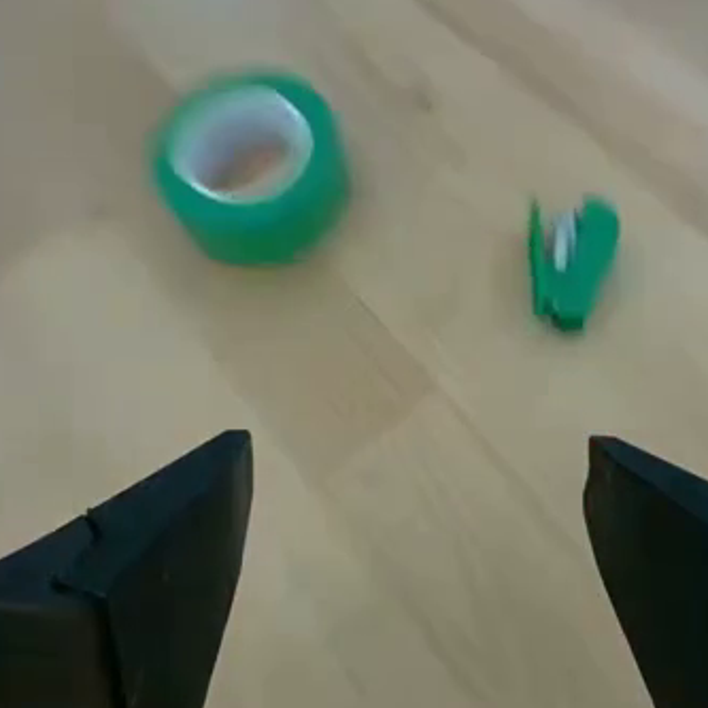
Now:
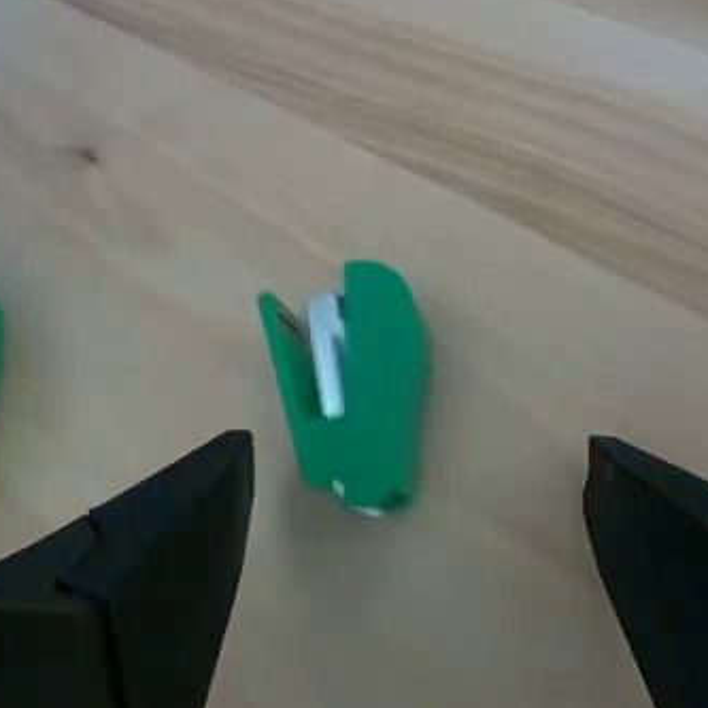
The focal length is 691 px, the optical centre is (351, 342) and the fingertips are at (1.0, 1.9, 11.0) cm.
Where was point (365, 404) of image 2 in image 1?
[579, 268]
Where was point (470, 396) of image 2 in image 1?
[631, 289]
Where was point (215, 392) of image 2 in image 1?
[472, 250]
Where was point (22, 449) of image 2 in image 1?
[345, 252]
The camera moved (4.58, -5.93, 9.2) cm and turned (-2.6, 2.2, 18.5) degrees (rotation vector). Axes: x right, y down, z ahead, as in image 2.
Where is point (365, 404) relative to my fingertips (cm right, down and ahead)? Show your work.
In image 1: (579, 268)
Lens distortion: small
Corrected for the turn = (579, 268) rotated by (2.6, -2.2, -18.5) degrees = (512, 173)
Shift in y = 173 - 404 = -231 px
Pixels from centre = 173 - 342 = -169 px
Depth = (focal length · move down - pixels from centre · move ahead) / shift = (691 · (-5.93) - (-169) · 9.2) / (-231) = (-4097.63 - (-1554.8)) / (-231) = -2542.83 / (-231) = 11.0 cm
Right of the camera = (x - centre x) · depth / focal length = (365 - 351) · 11.0 / 691 = 0.2 cm
Down from the camera = (y - centre y) · depth / focal length = (404 - 342) · 11.0 / 691 = 1.0 cm
Offset = (right, down, depth) - fingertips = (0.2, 1.0, 11.0) - (1.0, 1.9, 11.0) = (-0.8, -0.9, 0.0) cm
Between the fingers? yes
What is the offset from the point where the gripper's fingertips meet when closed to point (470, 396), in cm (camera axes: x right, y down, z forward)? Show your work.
In image 1: (631, 289)
Lens distortion: small
Corrected for the turn = (631, 289) rotated by (2.6, -2.2, -18.5) degrees = (567, 177)
Shift in y = 177 - 396 = -219 px
Pixels from centre = 177 - 342 = -165 px
Depth = (focal length · move down - pixels from centre · move ahead) / shift = (691 · (-5.93) - (-165) · 9.2) / (-219) = (-4097.63 - (-1518)) / (-219) = -2579.63 / (-219) = 11.8 cm
Right of the camera = (x - centre x) · depth / focal length = (470 - 351) · 11.8 / 691 = 2.0 cm
Down from the camera = (y - centre y) · depth / focal length = (396 - 342) · 11.8 / 691 = 0.9 cm
Offset = (right, down, depth) - fingertips = (2.0, 0.9, 11.8) - (1.0, 1.9, 11.0) = (1.0, -1.0, 0.8) cm
Between the fingers? maybe
